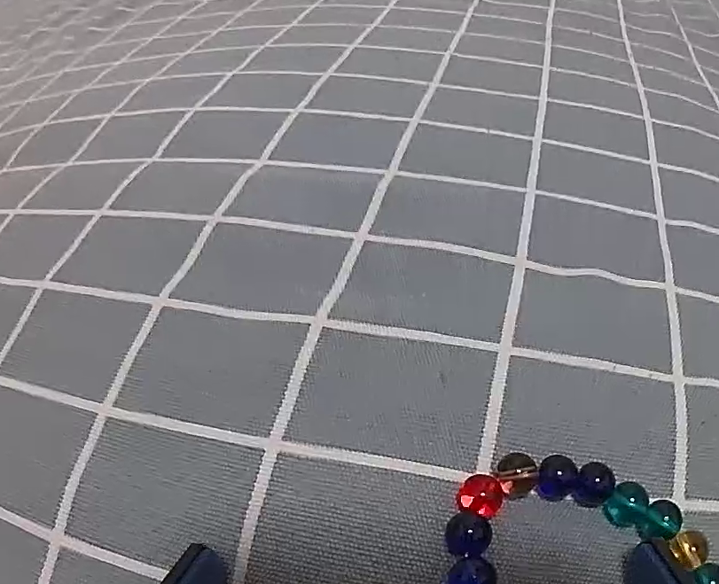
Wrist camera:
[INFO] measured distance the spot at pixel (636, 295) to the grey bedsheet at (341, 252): 9.0 centimeters
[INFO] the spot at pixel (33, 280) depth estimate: 17.0 centimeters
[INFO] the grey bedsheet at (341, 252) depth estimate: 16.6 centimeters
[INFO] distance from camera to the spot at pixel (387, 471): 11.7 centimeters
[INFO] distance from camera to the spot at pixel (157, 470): 12.1 centimeters
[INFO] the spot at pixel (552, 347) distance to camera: 13.8 centimeters
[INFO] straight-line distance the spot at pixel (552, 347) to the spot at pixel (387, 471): 5.6 centimeters
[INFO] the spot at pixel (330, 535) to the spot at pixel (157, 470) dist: 4.6 centimeters
